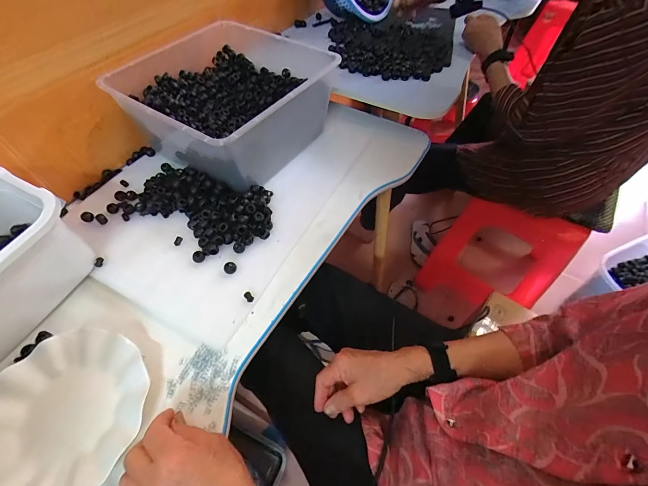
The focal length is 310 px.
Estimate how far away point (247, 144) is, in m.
0.514
